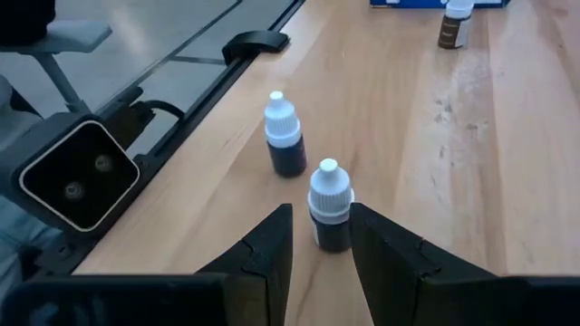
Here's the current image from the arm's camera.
**Question:** Report the horizontal and vertical correction that brings the gripper in line with the small white-capped bottle at <331, 217>. [cm]
**Answer:** 0.4 to the right / 0.2 down

**Question:** Depth estimate for the small white-capped bottle at <331, 217>, please. [cm] Number only.
**Answer:** 10.9

